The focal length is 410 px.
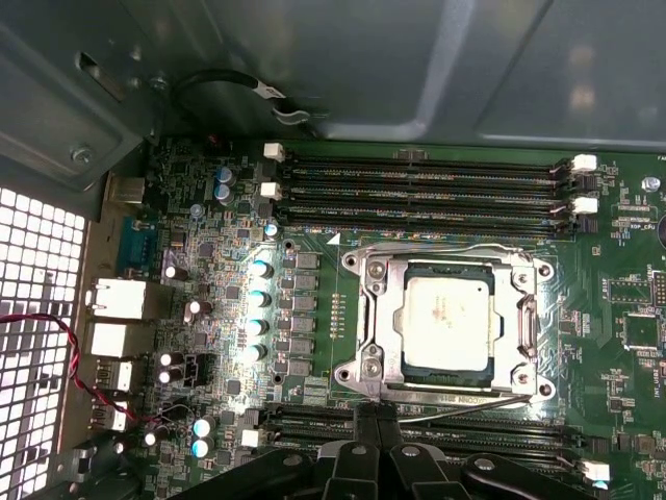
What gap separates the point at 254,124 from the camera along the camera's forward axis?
208 mm

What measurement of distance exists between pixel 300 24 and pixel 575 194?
0.478ft

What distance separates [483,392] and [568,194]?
0.102 meters

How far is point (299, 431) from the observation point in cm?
19.2

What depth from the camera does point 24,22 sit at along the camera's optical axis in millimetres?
111

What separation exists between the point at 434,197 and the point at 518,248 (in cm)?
4.7

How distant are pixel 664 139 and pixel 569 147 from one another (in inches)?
1.62

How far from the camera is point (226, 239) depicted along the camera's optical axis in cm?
21.3

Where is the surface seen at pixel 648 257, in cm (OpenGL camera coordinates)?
(15.4, 0.0, -19.7)

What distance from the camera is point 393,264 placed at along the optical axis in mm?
200

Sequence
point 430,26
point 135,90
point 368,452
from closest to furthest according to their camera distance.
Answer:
point 368,452 < point 430,26 < point 135,90

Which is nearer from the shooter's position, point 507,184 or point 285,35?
point 285,35

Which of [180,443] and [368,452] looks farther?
[180,443]

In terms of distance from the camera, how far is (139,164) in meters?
0.215

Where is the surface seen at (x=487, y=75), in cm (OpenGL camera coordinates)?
(5.9, 6.9, -15.5)

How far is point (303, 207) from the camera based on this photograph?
0.697ft

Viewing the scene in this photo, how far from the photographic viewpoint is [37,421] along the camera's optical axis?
6.26 inches

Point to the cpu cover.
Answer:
[364,345]

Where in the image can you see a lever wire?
[475,408]
